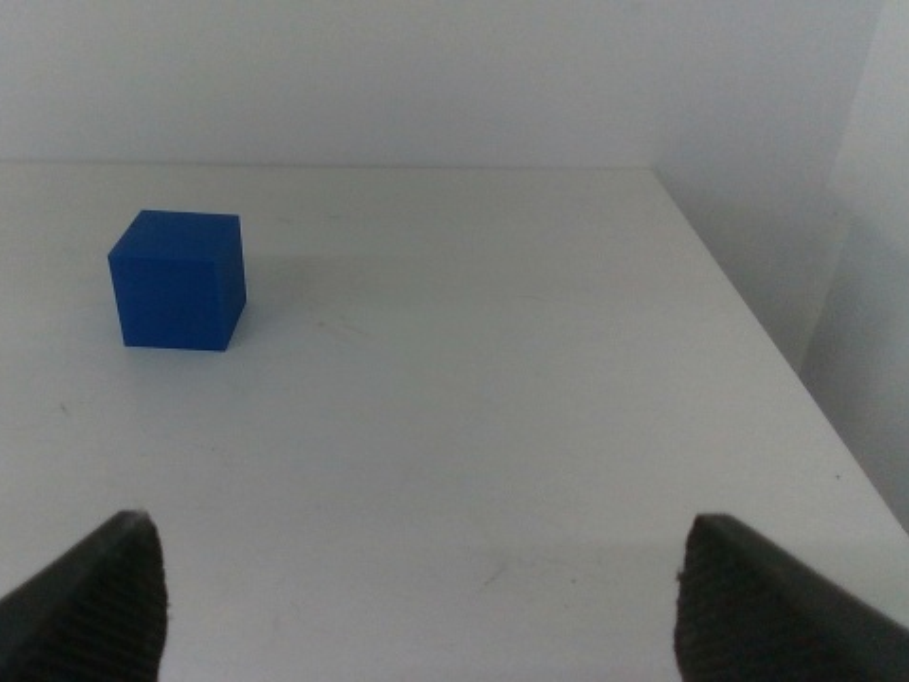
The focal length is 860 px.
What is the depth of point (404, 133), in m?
0.631
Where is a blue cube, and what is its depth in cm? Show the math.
Pixel: (177, 254)
Endpoints: (177, 213), (177, 347)
Size in pixels = 347 − 213 = 134 px
Real size ≈ 6.7 cm
Depth = focal length × real size ÷ size in pixels = 860 × 6.7 ÷ 134 = 43.0 cm
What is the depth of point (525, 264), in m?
0.518
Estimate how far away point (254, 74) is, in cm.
60.7
